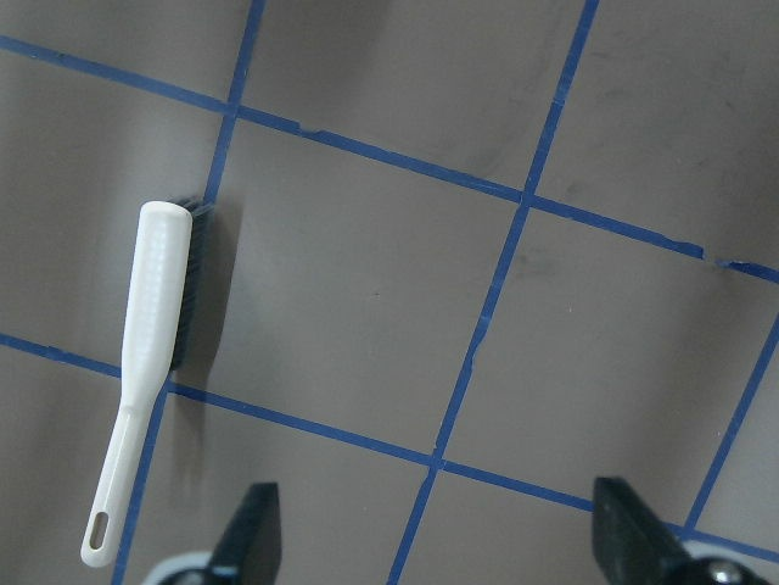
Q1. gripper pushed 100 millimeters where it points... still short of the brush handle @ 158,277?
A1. yes

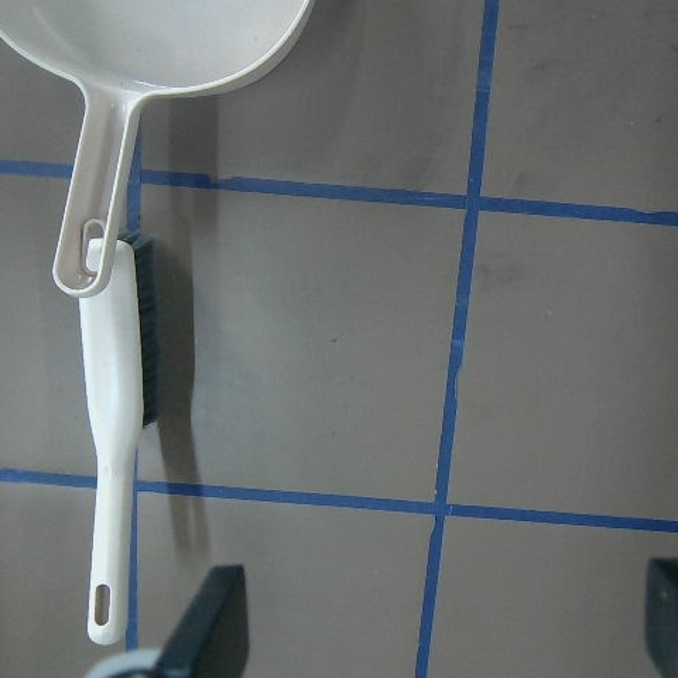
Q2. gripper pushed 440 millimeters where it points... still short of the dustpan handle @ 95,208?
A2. no

